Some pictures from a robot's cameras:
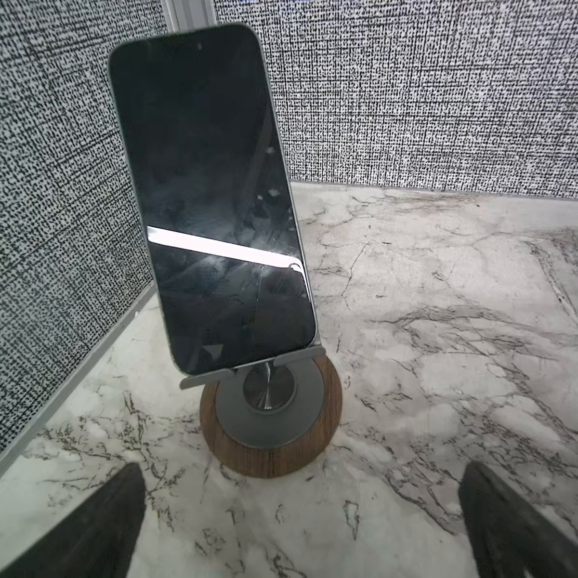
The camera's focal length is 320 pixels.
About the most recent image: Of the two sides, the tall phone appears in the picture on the left.
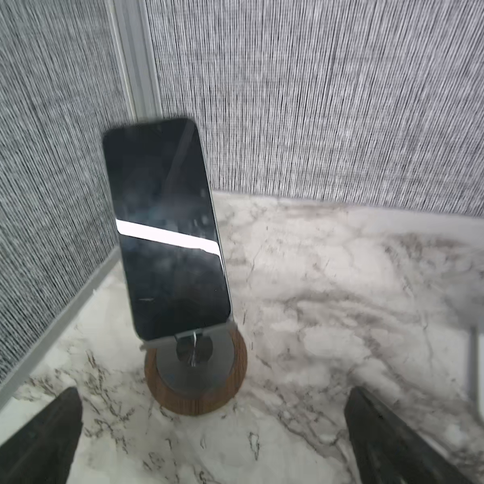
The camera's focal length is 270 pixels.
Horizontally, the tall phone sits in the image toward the left.
